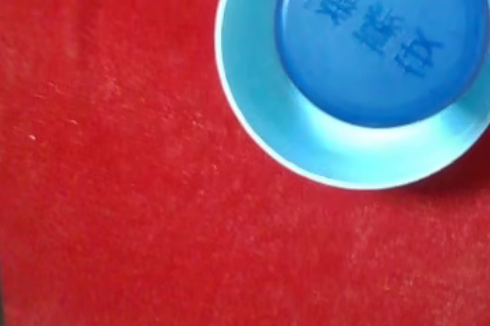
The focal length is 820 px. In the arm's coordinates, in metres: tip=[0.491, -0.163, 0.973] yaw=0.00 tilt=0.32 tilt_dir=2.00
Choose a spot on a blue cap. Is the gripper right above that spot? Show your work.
Blue cap: pixel (382, 19)
Spot straight below the gripper: (370, 89)
Offset right in the picture ≈ 0.008 m
Offset up in the picture ≈ 0.037 m
Picture right, in the arm's axes = (cos(yaw), sin(yaw)) = (cos(0.00), sin(0.00)) = (1.000, 0.000)
Picture up, in the arm's axes = (-sin(yaw), cos(yaw)) = (0.000, 1.000)
Move = offset right × picture right + offset up × picture up = 0.008 × (1.000, 0.000) + 0.037 × (0.000, 1.000) = (0.008, 0.037) m
Goal = tip + move = (0.491, -0.163) + (0.008, 0.037) = (0.499, -0.126) m
Length of the move = √(0.008² + 0.037²) = 0.038 m
Lined up (within 0.02 m)? 0.038 ≥ 0.02, so no
